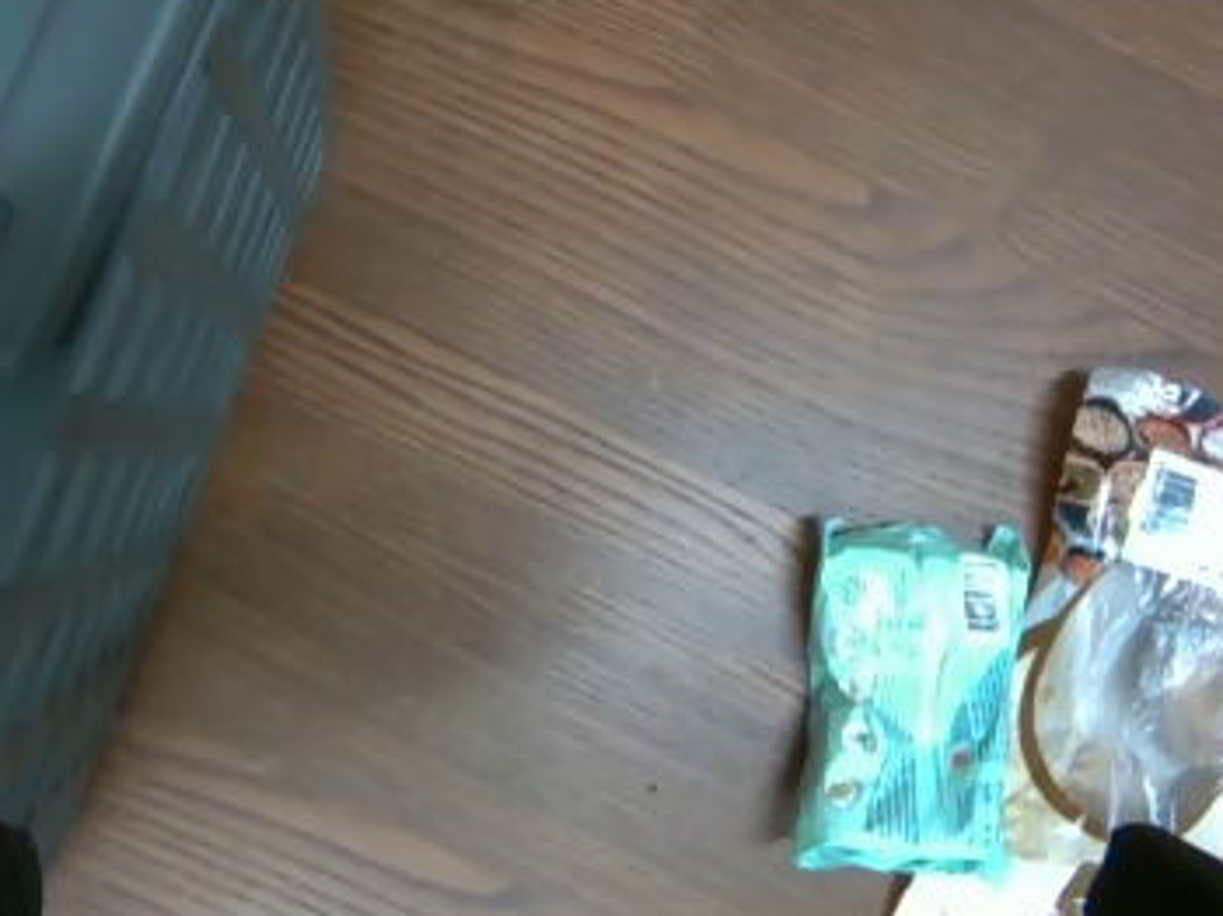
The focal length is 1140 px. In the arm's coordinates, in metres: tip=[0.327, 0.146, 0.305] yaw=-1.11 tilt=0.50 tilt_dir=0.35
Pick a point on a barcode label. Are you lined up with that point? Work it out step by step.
Barcode label: pixel (1210, 515)
Spot straight below the gripper: (494, 597)
Error right in the picture ≈ 0.242 m
Error up in the picture ≈ 0.032 m
Picture right, in the arm's axes = (cos(yaw), sin(yaw)) = (cos(-1.11), sin(-1.11)) = (0.445, -0.896)
Picture up, in the arm's axes = (-sin(yaw), cos(yaw)) = (0.896, 0.445)
Move = error right × picture right + error up × picture up = 0.242 × (0.445, -0.896) + 0.032 × (0.896, 0.445) = (0.136, -0.203) m
Goal = tip + move = (0.327, 0.146) + (0.136, -0.203) = (0.463, -0.057) m
Distance to move = √(0.136² + (-0.203)²) = 0.244 m
Lined up (within 0.02 m)? 0.244 ≥ 0.02, so no
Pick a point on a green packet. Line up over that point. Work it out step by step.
Green packet: pixel (920, 599)
Spot straight below the gripper: (494, 597)
Error right in the picture ≈ 0.146 m
Error up in the picture ≈ 0.001 m
Picture right, in the arm's axes = (cos(yaw), sin(yaw)) = (cos(-1.11), sin(-1.11)) = (0.445, -0.896)
Picture up, in the arm's axes = (-sin(yaw), cos(yaw)) = (0.896, 0.445)
Move = error right × picture right + error up × picture up = 0.146 × (0.445, -0.896) + 0.001 × (0.896, 0.445) = (0.066, -0.130) m
Goal = tip + move = (0.327, 0.146) + (0.066, -0.130) = (0.393, 0.016) m
Distance to move = √(0.066² + (-0.130)²) = 0.146 m
Lined up to begin with (within 0.02 m)? 0.146 ≥ 0.02, so no
